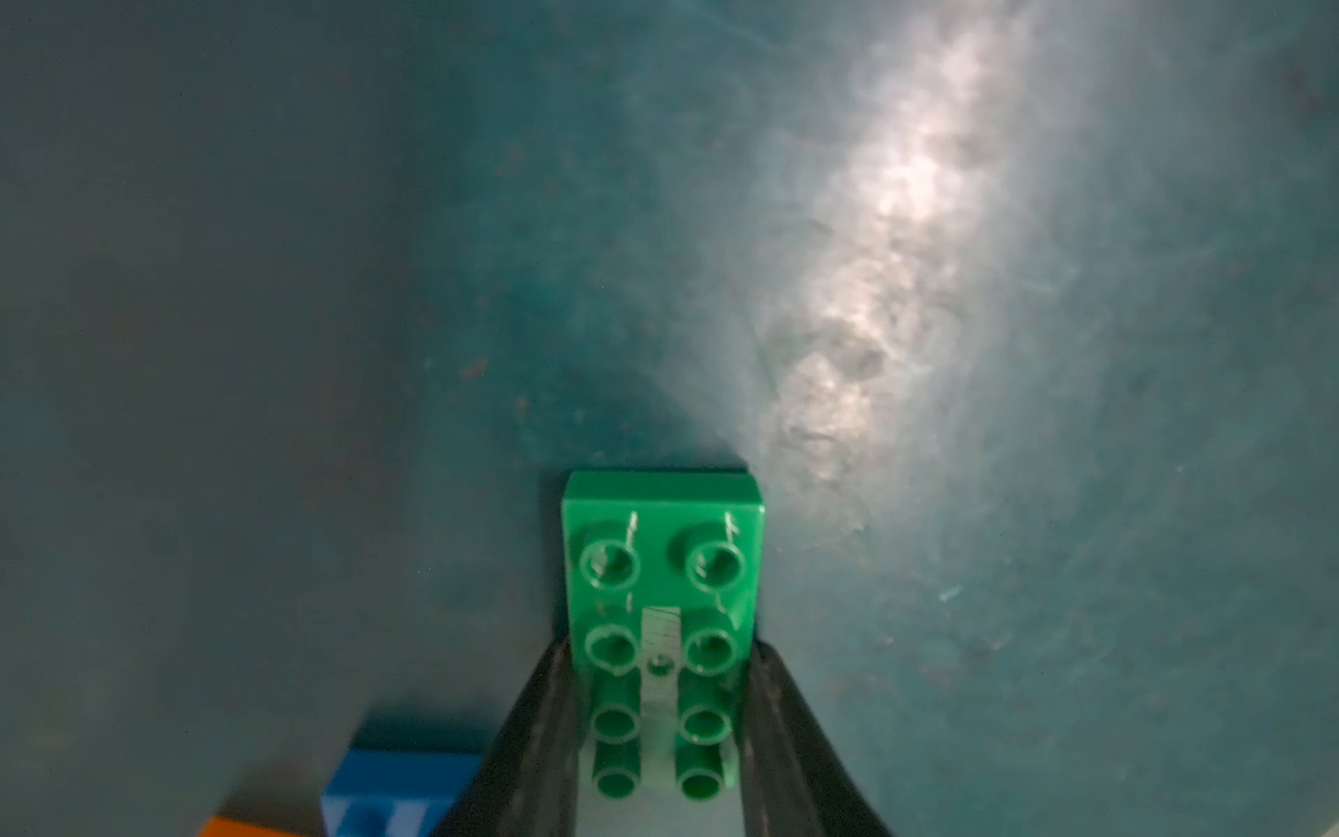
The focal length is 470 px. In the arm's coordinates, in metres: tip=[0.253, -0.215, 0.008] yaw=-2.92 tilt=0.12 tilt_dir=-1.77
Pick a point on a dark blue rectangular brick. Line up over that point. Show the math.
Dark blue rectangular brick: pixel (397, 794)
Where the gripper would land: (666, 674)
Offset right in the picture ≈ -0.055 m
Offset up in the picture ≈ -0.021 m
Picture right, in the arm's axes = (cos(yaw), sin(yaw)) = (cos(-2.92), sin(-2.92)) = (-0.976, -0.220)
Picture up, in the arm's axes = (-sin(yaw), cos(yaw)) = (0.220, -0.976)
Move = offset right × picture right + offset up × picture up = -0.055 × (-0.976, -0.220) + (-0.021) × (0.220, -0.976) = (0.049, 0.033) m
Target = tip + move = (0.253, -0.215) + (0.049, 0.033) = (0.302, -0.182) m
Length of the move = √(0.049² + 0.033²) = 0.059 m
Already lined up (within 0.02 m)? 0.059 ≥ 0.02, so no
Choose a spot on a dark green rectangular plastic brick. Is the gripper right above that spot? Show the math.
Dark green rectangular plastic brick: pixel (664, 545)
Where the gripper would land: (666, 674)
Offset right in the picture ≈ -0.001 m
Offset up in the picture ≈ 0.037 m
Picture right, in the arm's axes = (cos(yaw), sin(yaw)) = (cos(-2.92), sin(-2.92)) = (-0.976, -0.220)
Picture up, in the arm's axes = (-sin(yaw), cos(yaw)) = (0.220, -0.976)
Move = offset right × picture right + offset up × picture up = -0.001 × (-0.976, -0.220) + 0.037 × (0.220, -0.976) = (0.009, -0.036) m
Target = tip + move = (0.253, -0.215) + (0.009, -0.036) = (0.262, -0.251) m
Length of the move = √(0.009² + (-0.036)²) = 0.037 m
Lined up (within 0.02 m)? 0.037 ≥ 0.02, so no
